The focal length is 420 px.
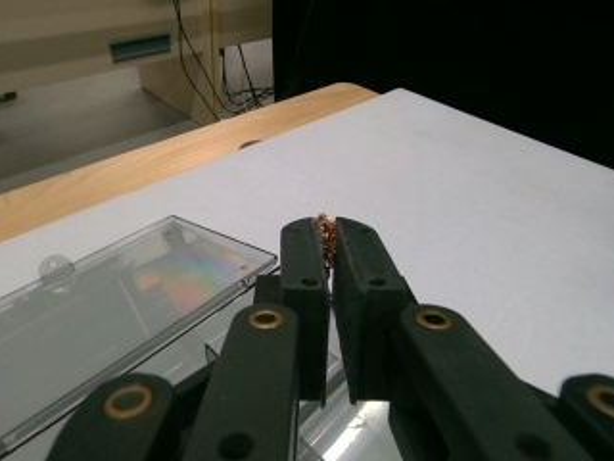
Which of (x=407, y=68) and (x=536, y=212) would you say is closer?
(x=536, y=212)

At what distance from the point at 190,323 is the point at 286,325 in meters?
0.15

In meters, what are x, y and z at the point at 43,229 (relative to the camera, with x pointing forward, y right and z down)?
(0.296, -0.196, -0.001)

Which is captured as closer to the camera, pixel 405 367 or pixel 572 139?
pixel 405 367

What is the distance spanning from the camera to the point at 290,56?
1.30 m

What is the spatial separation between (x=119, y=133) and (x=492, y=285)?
1.62 meters

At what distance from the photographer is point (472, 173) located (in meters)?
0.42

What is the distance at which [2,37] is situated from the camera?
98.9cm

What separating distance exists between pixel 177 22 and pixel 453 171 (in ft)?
3.98

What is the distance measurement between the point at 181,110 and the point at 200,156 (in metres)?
1.47

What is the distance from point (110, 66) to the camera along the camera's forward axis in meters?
1.23

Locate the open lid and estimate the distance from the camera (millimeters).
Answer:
(70, 317), 241 millimeters

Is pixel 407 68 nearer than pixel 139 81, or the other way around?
pixel 407 68

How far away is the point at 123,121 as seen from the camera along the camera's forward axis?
1.68 metres

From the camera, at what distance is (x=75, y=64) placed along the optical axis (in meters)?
1.15

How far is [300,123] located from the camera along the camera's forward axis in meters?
0.50

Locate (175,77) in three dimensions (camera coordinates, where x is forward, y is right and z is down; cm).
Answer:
(166.0, -53.5, -62.0)

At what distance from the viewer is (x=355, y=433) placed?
210 mm
